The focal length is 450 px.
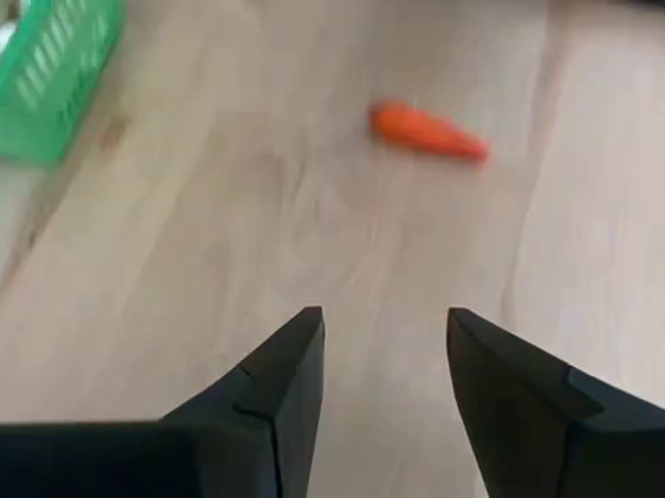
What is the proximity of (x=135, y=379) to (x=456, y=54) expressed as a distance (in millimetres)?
208

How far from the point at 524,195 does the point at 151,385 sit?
17.1 cm

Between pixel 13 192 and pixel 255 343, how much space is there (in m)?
0.12

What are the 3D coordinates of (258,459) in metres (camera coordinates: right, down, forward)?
(-0.009, 0.026, 0.055)

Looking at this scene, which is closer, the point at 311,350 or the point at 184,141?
the point at 311,350

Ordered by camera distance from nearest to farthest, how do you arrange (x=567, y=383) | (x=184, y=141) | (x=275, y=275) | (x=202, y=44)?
(x=567, y=383) → (x=275, y=275) → (x=184, y=141) → (x=202, y=44)

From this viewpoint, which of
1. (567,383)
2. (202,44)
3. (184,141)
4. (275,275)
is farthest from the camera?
(202,44)

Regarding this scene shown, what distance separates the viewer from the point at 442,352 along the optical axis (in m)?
0.17

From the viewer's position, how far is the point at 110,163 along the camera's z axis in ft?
0.64

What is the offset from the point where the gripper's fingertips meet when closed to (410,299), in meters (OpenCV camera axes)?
(0.018, 0.001, 0.069)

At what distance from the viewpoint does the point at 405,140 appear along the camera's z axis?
19.9 centimetres

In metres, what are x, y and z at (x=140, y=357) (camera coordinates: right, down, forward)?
(-0.071, 0.040, 0.167)

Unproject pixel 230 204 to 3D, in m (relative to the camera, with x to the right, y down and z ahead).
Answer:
(-0.043, -0.019, 0.191)

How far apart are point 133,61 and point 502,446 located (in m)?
0.23

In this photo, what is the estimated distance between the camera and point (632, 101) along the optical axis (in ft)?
0.71

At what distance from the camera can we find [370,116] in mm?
209

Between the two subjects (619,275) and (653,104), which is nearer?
(619,275)

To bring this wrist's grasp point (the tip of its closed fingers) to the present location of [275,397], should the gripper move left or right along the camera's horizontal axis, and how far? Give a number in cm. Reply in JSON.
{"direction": "left", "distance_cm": 2.2}

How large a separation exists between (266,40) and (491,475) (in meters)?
0.21

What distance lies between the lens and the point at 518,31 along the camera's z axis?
0.761ft

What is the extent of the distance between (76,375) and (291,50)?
6.77 inches

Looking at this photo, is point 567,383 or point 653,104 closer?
point 567,383

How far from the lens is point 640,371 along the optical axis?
0.556ft

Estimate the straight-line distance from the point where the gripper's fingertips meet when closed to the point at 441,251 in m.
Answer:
0.09

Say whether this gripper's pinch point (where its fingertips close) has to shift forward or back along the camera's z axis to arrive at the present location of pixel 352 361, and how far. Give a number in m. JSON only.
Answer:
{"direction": "forward", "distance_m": 0.060}

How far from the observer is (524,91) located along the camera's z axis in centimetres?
21.8

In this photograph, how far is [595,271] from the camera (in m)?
0.18
